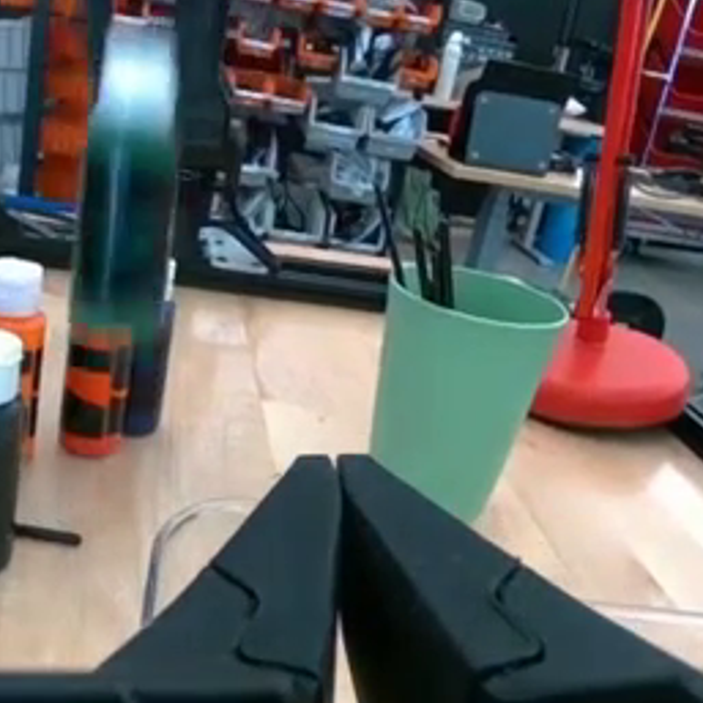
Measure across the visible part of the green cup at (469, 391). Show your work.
Real size ≈ 7.4 cm
Endpoints: (380, 354), (527, 415)
Size in pixels = √((527 - 380)² + (415 - 354)²) = 159 px
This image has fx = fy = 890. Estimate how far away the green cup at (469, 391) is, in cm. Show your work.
Depth = focal length × real size / size in pixels = 890 × 7.4 / 159 = 41.4 cm
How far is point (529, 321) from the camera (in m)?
0.431
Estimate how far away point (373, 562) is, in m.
0.083
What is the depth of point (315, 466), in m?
0.102
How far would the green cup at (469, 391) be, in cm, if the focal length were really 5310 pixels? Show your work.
Depth = focal length × real size / size in pixels = 5310 × 7.4 / 159 = 247.1 cm
